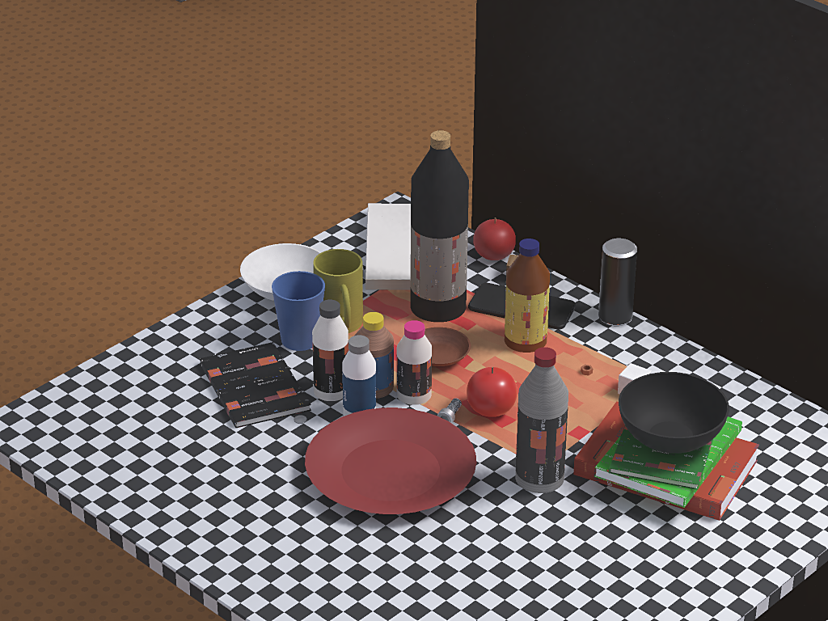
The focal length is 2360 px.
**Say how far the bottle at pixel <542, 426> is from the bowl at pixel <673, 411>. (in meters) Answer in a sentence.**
The distance separating the bottle at pixel <542, 426> and the bowl at pixel <673, 411> is roughly 0.23 m.

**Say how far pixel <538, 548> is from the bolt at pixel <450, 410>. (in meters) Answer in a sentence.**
The distance separating pixel <538, 548> and the bolt at pixel <450, 410> is roughly 0.31 m.

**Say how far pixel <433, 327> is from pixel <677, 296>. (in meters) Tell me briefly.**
The distance separating pixel <433, 327> and pixel <677, 296> is roughly 0.50 m.

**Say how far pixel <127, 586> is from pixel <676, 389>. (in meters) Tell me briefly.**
The distance separating pixel <127, 586> and pixel <676, 389> is roughly 1.34 m.

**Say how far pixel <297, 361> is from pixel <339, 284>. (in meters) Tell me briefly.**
The distance separating pixel <297, 361> and pixel <339, 284> is roughly 0.13 m.

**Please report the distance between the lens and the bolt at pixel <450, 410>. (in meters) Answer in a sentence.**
Along the camera's viewing axis, the bolt at pixel <450, 410> is 3.45 m out.

